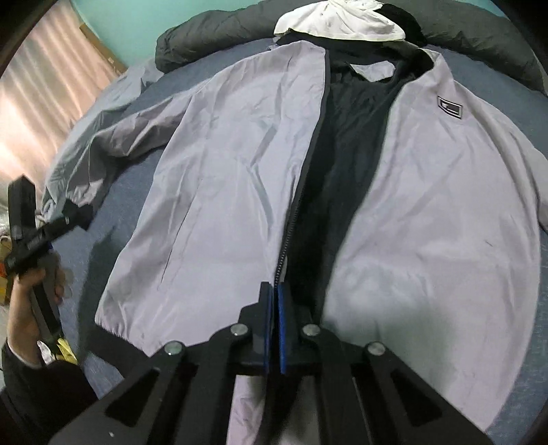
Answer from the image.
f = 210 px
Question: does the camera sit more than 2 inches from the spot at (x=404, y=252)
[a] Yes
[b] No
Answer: a

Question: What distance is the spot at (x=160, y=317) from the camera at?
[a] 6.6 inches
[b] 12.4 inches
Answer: a

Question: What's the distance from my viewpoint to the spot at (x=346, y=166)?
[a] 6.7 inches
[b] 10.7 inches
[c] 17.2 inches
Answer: a

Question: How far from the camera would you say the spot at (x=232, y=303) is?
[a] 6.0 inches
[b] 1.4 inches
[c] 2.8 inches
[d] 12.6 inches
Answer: a

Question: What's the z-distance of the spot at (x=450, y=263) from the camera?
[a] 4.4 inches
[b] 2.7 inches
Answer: a

